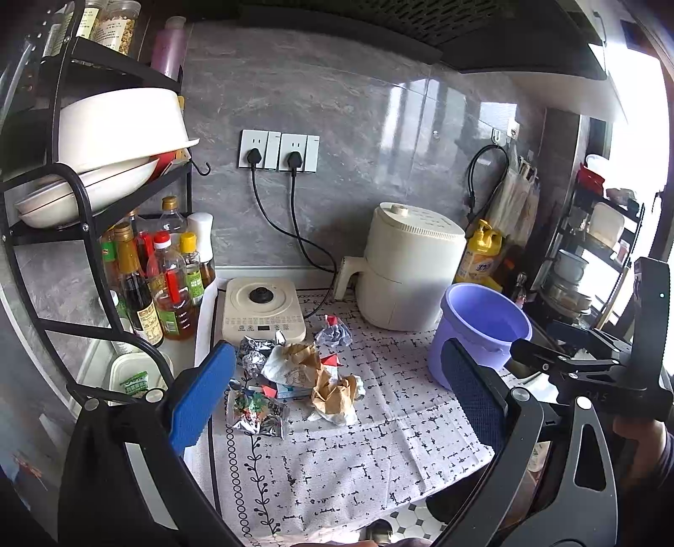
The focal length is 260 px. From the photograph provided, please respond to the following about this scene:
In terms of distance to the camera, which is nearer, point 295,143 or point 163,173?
point 163,173

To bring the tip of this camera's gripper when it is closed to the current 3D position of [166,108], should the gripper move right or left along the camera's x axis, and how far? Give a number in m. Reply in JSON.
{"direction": "left", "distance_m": 0.179}

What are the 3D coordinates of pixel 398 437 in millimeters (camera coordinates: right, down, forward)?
(100, 271, 347)

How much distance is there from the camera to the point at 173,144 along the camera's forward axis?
199mm

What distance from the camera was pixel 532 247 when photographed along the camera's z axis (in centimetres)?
76.8

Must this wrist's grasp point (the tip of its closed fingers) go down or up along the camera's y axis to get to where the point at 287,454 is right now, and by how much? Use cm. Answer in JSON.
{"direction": "down", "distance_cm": 23.3}

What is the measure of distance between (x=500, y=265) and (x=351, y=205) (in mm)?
666

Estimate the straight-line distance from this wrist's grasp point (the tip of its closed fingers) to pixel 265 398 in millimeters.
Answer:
302

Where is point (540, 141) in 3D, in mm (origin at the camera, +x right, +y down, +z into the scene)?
(807, -509, 688)

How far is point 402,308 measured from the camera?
0.547 m

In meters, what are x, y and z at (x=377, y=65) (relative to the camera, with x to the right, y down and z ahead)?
(0.098, -0.486, 0.468)

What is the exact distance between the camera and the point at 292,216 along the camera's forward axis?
0.611m

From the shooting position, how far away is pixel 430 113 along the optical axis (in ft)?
1.847

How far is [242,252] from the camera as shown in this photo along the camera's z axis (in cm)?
61.9

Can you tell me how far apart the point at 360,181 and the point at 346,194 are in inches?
1.89

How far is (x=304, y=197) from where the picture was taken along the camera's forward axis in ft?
1.958

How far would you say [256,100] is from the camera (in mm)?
450

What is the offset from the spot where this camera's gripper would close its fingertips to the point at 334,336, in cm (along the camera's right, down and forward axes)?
(-0.4, 9.7, 37.1)

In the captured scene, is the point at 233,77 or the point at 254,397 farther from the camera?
the point at 233,77

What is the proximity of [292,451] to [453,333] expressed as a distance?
32.1 centimetres

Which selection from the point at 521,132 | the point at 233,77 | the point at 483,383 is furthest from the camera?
the point at 521,132

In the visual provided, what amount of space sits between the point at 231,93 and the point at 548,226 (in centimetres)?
106.5

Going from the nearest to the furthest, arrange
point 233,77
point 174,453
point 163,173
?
point 174,453
point 163,173
point 233,77

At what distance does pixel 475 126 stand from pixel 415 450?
2.711 feet

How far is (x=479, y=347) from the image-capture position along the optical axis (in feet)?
1.196

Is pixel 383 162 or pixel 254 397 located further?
pixel 383 162

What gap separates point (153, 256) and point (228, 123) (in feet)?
1.030
